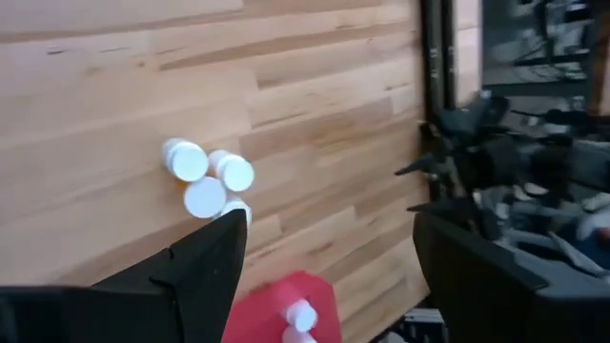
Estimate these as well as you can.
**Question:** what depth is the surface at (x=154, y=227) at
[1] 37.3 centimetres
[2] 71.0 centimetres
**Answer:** [1]

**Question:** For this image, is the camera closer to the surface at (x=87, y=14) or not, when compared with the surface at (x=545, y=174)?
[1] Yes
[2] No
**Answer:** [1]

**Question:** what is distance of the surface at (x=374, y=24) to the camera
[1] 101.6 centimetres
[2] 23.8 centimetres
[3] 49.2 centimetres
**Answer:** [3]

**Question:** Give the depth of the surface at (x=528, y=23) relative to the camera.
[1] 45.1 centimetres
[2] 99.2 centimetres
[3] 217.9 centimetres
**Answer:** [3]

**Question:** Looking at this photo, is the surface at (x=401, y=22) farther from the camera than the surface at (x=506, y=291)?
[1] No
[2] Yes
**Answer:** [2]

